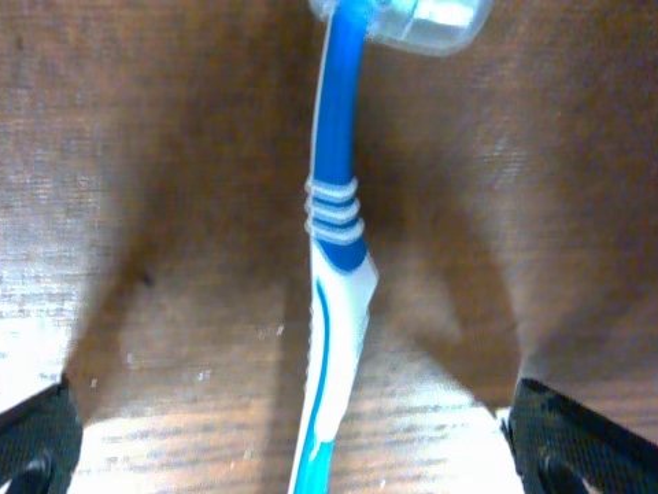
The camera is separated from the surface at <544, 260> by 0.09 m.
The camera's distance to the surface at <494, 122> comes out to 0.08 m.
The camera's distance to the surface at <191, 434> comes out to 0.10 m.
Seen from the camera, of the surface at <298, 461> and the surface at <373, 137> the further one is the surface at <298, 461>.
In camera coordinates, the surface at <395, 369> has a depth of 0.10 m.
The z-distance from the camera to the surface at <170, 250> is 0.08 m.
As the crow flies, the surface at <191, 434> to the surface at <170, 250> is 0.05 m.
